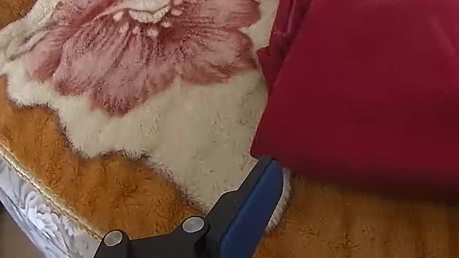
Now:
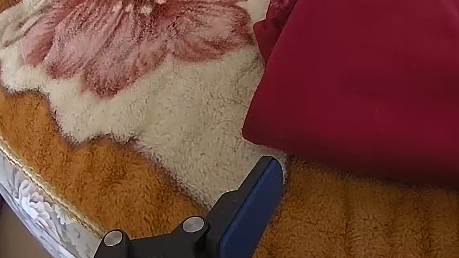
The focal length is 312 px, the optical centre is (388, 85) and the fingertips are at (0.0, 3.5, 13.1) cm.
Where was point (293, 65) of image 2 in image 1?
[296, 90]
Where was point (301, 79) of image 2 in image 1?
[303, 103]
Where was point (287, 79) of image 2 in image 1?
[291, 102]
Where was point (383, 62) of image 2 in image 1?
[378, 87]
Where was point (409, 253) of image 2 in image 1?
out of view
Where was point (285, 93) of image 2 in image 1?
[289, 116]
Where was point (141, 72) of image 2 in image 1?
[150, 92]
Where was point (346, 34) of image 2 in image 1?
[344, 61]
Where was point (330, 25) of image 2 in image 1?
[330, 53]
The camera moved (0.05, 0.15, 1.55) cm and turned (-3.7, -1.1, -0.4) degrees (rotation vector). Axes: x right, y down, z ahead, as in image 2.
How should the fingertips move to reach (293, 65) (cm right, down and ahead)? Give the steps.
In image 1: (296, 90)
Lens distortion: small
Corrected for the turn = (296, 90) rotated by (3.7, 1.1, 0.4) degrees = (302, 69)
Parallax in x = 302 − 293 = 9 px, too small to triangulate
Depth by eye ≈ 15.7 cm
Right of the camera ≈ -5.0 cm
Down from the camera ≈ -1.0 cm
Offset = (right, down, depth) − fingertips = (-5.0, -1.0, 15.7) − (0.0, 3.5, 13.1) = (-5.0, -4.5, 2.6) cm
Between the fingers? no
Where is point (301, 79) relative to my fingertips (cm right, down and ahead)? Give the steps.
In image 1: (303, 103)
Lens distortion: small
Corrected for the turn = (303, 103) rotated by (3.7, 1.1, 0.4) degrees = (309, 82)
Parallax in x = 309 − 301 = 8 px, too small to triangulate
Depth by eye ≈ 15.6 cm
Right of the camera = (x − centre x) × depth / focal length = (301 − 388) × 15.6 / 312 = -4.4 cm
Down from the camera = (y − centre y) × depth / focal length = (79 − 85) × 15.6 / 312 = -0.3 cm
Offset = (right, down, depth) − fingertips = (-4.4, -0.3, 15.6) − (0.0, 3.5, 13.1) = (-4.4, -3.8, 2.5) cm
Between the fingers? no
